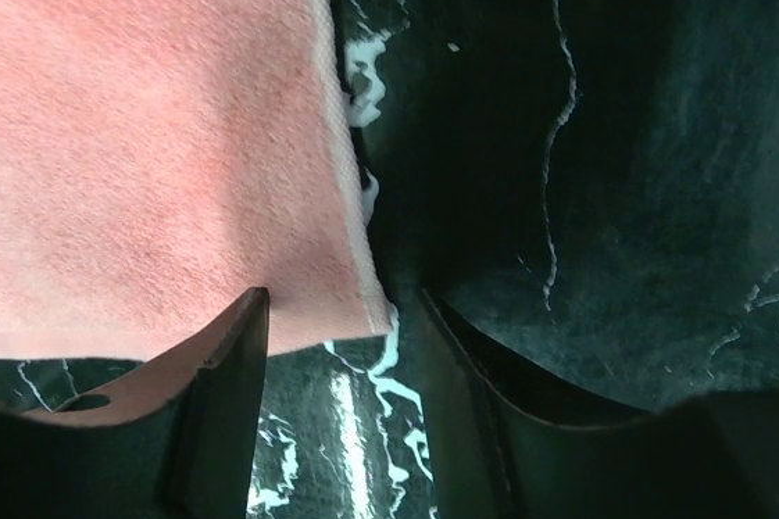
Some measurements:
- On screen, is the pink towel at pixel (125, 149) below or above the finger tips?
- Above.
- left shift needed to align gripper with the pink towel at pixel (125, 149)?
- Yes.
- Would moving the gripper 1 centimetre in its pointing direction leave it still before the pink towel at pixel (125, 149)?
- Yes.
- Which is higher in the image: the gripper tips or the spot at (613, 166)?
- The spot at (613, 166).
